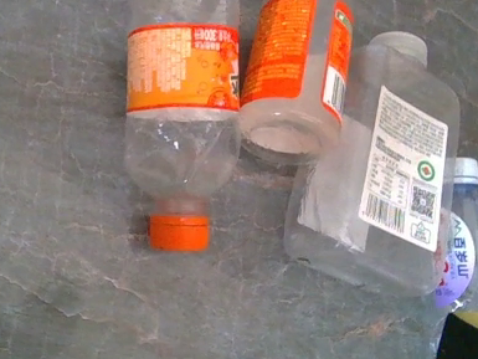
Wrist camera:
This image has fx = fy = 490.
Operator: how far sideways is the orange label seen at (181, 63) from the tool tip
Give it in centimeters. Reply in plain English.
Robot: Around 0.8 cm to the left.
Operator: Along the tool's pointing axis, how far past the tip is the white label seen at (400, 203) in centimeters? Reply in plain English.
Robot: 17.2 cm or so.
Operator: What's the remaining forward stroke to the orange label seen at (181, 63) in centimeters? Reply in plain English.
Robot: Roughly 16.0 cm ahead of the tips.
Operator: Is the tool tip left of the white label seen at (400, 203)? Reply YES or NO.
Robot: YES
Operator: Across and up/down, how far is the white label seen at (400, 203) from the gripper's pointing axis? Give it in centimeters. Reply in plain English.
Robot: Go 11.6 cm to the right and 7.3 cm down.
